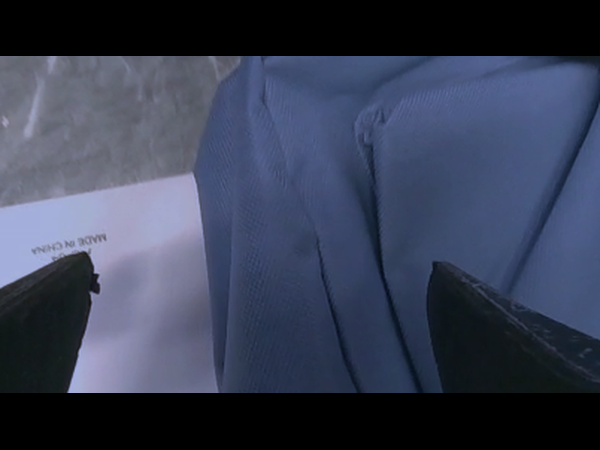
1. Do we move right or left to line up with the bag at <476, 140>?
right
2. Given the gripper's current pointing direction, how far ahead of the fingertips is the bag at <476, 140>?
roughly 55 millimeters
